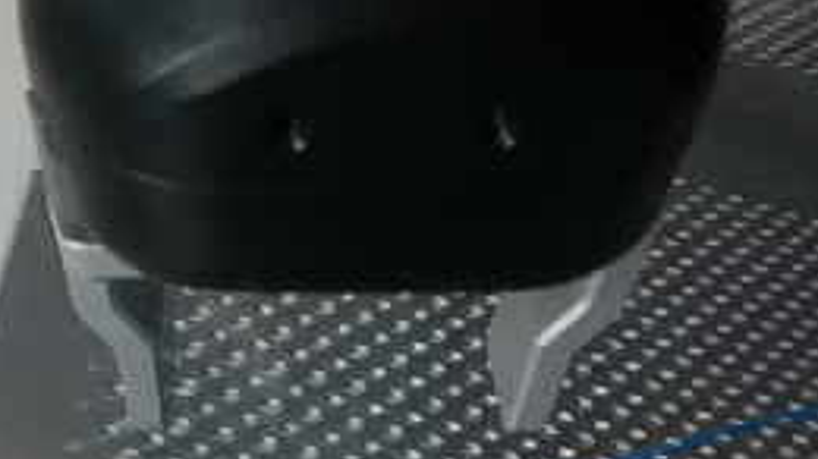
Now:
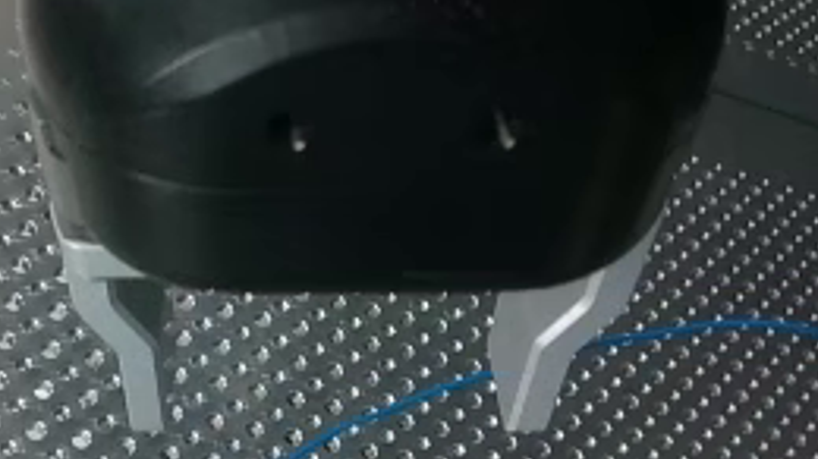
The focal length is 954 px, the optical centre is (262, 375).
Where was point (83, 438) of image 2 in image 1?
out of view
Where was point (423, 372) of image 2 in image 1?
[561, 453]
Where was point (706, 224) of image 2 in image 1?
out of view
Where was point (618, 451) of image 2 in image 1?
out of view
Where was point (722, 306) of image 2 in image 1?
out of view
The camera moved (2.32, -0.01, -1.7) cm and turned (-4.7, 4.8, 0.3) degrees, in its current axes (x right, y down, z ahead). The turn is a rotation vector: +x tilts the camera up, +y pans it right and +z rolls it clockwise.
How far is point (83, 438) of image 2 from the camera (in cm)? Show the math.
In image 1: out of view, so can't triangulate
Estimated depth ≈ 42.9 cm
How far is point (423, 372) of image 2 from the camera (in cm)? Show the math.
In image 1: (561, 453)
Lens distortion: small
With the camera's turn undone = (561, 453) rotated by (4.7, -4.8, -0.3) degrees = (475, 372)
Parallax in x = 475 - 423 = 52 px
Pixels from centre = 475 - 262 = 213 px
Depth = (focal length · move right - pixels from centre · move ahead) / parallax = (954 · 2.32 - 213 · (-1.7)) / 52 = (2213.28 - (-362.1)) / 52 = 2575.38 / 52 = 49.5 cm
